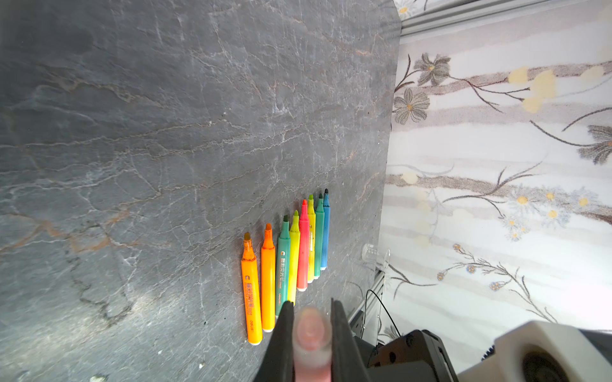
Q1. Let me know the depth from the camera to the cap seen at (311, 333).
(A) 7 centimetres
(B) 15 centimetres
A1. A

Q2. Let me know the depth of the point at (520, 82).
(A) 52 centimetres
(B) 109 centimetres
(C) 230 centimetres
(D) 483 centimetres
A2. A

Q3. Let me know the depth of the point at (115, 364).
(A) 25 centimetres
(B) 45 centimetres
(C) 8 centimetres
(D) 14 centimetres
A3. D

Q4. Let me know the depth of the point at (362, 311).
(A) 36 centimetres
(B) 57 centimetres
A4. B

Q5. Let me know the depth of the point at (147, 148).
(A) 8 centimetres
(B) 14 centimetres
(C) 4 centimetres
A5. B

